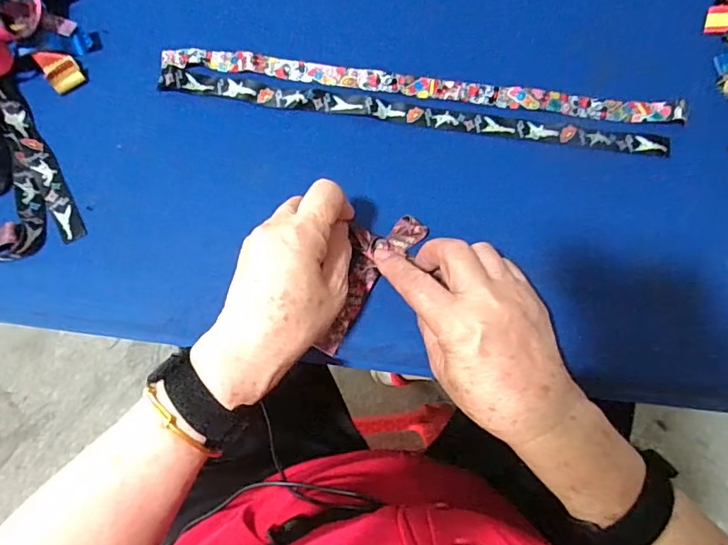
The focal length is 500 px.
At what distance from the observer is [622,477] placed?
0.990 ft

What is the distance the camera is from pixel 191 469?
0.989 feet

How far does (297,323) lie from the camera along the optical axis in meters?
0.31

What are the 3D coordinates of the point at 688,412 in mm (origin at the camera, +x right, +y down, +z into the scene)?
(713, 308, 1088)

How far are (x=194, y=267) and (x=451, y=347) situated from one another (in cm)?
21.5

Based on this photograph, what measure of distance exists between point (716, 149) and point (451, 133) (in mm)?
225

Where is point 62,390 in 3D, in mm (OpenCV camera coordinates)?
(-649, 255, 1067)

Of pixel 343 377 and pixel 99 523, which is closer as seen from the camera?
pixel 99 523

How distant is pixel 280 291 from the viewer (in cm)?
30.5

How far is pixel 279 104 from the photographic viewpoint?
1.386 ft

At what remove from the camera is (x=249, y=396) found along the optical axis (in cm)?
30.2

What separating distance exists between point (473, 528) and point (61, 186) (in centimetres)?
39.9

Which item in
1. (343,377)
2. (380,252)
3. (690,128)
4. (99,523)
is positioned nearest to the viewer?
(99,523)

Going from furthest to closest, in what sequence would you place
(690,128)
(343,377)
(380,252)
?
(343,377), (690,128), (380,252)

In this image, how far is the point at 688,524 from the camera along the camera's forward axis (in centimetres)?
30.1

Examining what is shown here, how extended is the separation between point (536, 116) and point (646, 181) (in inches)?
4.23

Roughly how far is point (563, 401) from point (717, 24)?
38.1 cm

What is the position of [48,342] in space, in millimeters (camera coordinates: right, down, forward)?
(-693, 153, 1089)

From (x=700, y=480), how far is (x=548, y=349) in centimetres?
105.2

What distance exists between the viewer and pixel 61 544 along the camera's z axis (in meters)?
0.28

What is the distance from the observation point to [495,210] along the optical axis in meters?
0.41

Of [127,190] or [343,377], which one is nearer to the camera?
[127,190]

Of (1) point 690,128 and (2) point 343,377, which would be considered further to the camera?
(2) point 343,377
